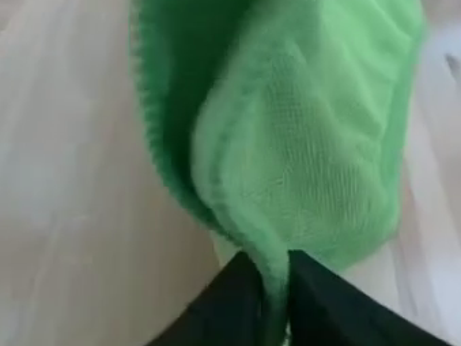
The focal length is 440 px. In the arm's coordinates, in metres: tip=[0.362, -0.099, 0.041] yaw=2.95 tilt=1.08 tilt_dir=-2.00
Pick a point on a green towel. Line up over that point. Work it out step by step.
Green towel: at (305, 130)
Going straight down, the gripper lands at: (206, 336)
Error right in the image ≈ 0.012 m
Error up in the image ≈ 0.051 m
Image right, in the arm's axes = (cos(yaw), sin(yaw)) = (cos(2.95), sin(2.95)) = (-0.982, 0.190)
Image up, in the arm's axes = (-sin(yaw), cos(yaw)) = (-0.190, -0.982)
Move = error right × image right + error up × image up = 0.012 × (-0.982, 0.190) + 0.051 × (-0.190, -0.982) = (-0.021, -0.048) m
Target = tip + move = (0.362, -0.099) + (-0.021, -0.048) = (0.341, -0.147) m
Distance to move = √((-0.021)² + (-0.048)²) = 0.052 m
Lined up before the move (within 0.02 m)? 0.052 ≥ 0.02, so no
